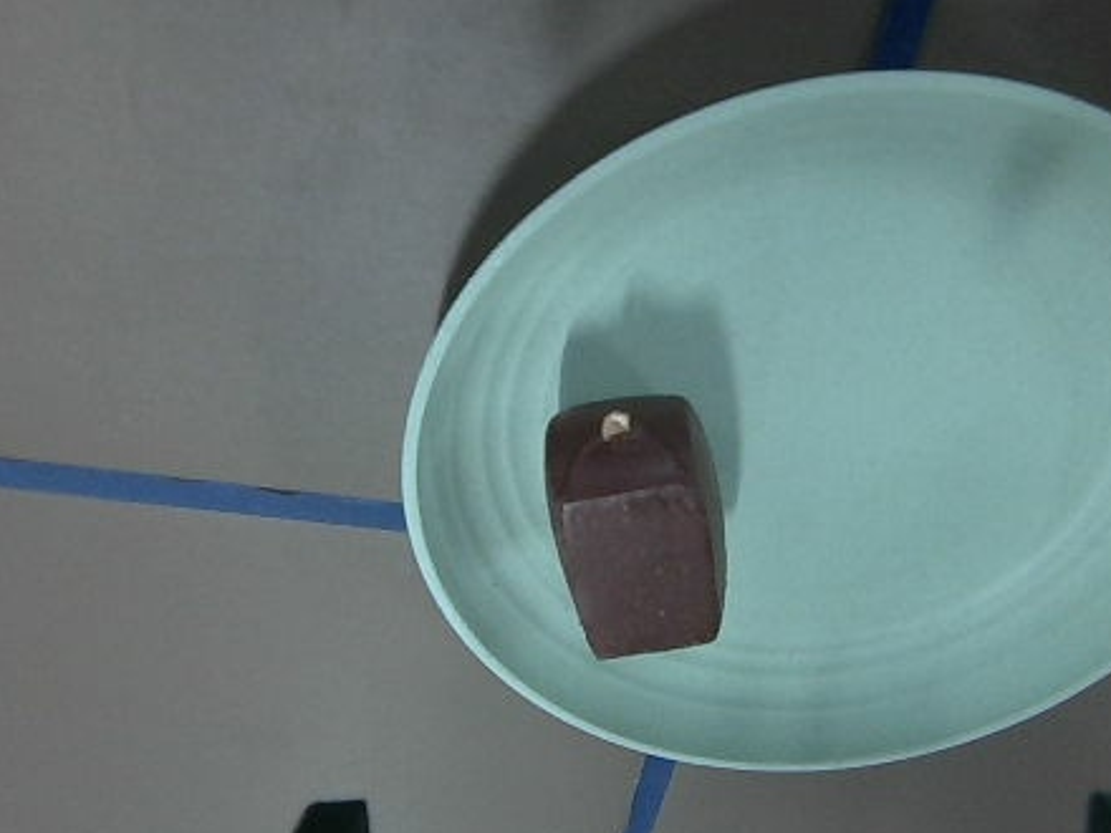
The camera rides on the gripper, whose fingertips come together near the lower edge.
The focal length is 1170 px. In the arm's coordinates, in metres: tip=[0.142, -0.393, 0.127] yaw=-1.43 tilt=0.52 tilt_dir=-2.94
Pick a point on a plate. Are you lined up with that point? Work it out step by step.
Plate: at (968, 326)
Spot straight below the gripper: (666, 334)
Offset right in the image: about 0.070 m
Offset up in the image: about -0.001 m
Image right, in the arm's axes = (cos(yaw), sin(yaw)) = (cos(-1.43), sin(-1.43)) = (0.140, -0.990)
Image up, in the arm's axes = (-sin(yaw), cos(yaw)) = (0.990, 0.140)
Move = offset right * image right + offset up * image up = 0.070 * (0.140, -0.990) + (-0.001) * (0.990, 0.140) = (0.009, -0.069) m
Goal = tip + move = (0.142, -0.393) + (0.009, -0.069) = (0.151, -0.462) m
Distance to move = sqrt(0.009^2 + (-0.069)^2) = 0.070 m
Lined up (within 0.02 m)? 0.070 >= 0.02, so no
